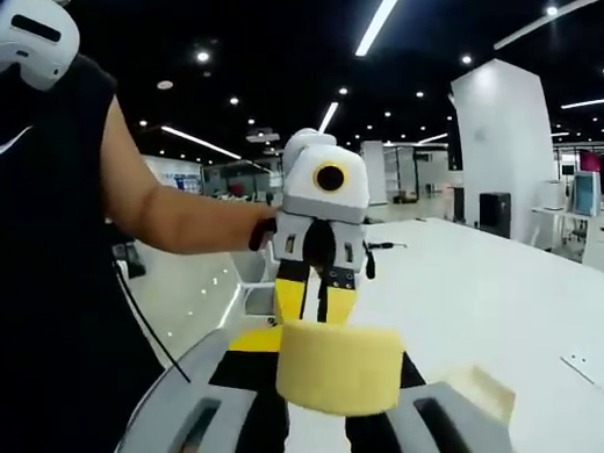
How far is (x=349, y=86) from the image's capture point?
3522 millimetres

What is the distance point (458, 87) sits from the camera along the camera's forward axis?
258.7 centimetres

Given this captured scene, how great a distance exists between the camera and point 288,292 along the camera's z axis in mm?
156

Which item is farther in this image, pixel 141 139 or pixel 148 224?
pixel 141 139

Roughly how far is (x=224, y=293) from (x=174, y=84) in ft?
10.00

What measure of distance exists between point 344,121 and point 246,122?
2.15 m

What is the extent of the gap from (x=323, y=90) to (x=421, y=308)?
395.5 centimetres

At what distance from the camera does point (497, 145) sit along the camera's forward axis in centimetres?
214.3

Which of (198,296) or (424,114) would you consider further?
(424,114)

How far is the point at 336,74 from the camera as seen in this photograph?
3129 mm

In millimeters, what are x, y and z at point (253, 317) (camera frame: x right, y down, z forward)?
(-312, 579, 1471)

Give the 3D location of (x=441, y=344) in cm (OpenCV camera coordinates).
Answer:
(30.5, 26.5, 43.5)

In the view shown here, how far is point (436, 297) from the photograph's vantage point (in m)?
0.64

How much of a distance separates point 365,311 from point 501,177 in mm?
2798

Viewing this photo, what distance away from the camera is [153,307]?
243.1 centimetres

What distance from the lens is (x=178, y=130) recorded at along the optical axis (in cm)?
459.5

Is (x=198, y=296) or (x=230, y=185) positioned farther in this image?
(x=230, y=185)
